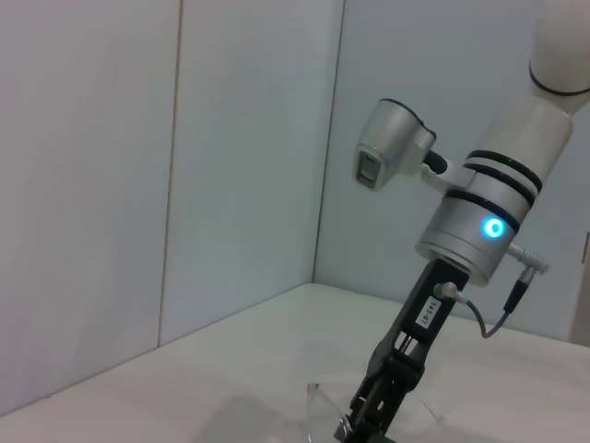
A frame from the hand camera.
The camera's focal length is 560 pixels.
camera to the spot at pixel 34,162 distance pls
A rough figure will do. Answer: 0.44 metres
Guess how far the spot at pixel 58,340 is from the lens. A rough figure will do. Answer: 0.49 metres
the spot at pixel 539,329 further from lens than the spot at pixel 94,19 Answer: yes
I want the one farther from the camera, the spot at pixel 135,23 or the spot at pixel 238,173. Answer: the spot at pixel 238,173
